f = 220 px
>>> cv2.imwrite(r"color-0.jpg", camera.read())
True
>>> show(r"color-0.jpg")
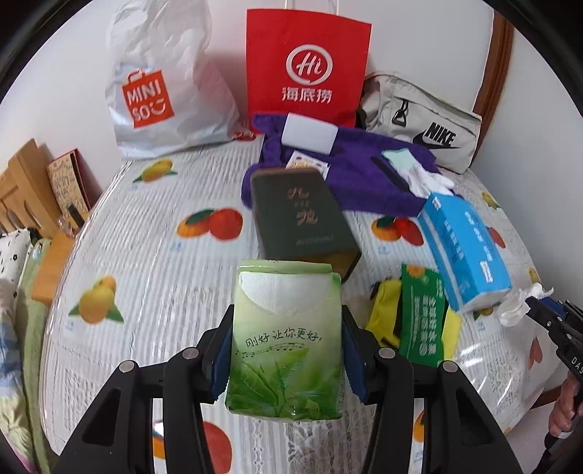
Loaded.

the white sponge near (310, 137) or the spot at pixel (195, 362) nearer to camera The spot at pixel (195, 362)
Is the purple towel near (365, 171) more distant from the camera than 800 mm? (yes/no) No
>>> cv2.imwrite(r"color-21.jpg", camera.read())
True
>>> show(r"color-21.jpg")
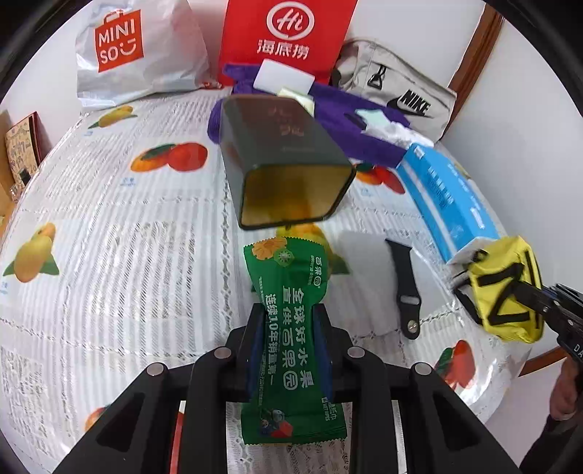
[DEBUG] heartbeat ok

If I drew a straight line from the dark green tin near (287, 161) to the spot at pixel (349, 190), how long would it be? 122 mm
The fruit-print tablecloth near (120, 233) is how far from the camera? 138 mm
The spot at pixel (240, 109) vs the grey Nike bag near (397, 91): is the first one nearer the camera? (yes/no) Yes
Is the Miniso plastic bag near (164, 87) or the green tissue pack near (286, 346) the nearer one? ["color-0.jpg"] The green tissue pack
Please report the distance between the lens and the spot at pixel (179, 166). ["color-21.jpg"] 187 mm
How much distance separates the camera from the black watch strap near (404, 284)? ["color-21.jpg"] 172 mm
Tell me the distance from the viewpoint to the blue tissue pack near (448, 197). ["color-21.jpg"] 196 mm
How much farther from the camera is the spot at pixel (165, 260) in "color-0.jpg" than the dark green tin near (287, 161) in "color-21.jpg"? 103 mm
